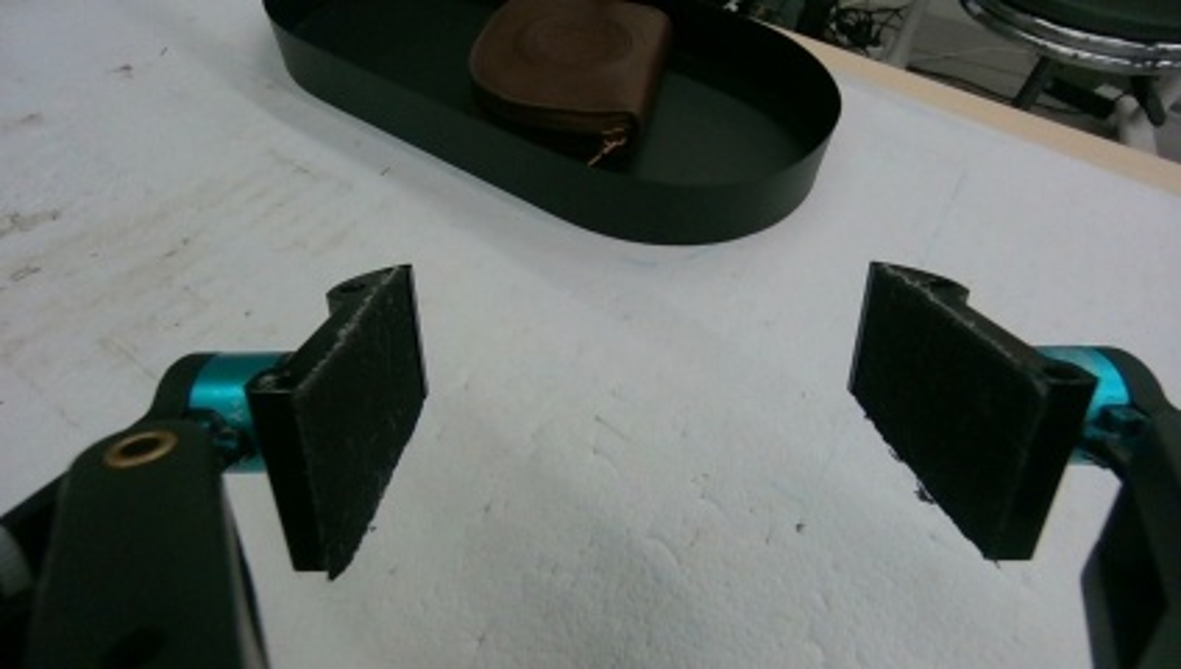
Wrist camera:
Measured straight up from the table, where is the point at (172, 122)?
About 0.000 m

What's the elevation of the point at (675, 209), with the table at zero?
About 0.018 m

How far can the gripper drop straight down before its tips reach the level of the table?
About 0.070 m

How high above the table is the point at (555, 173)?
About 0.021 m

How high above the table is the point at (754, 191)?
About 0.024 m

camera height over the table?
About 0.160 m

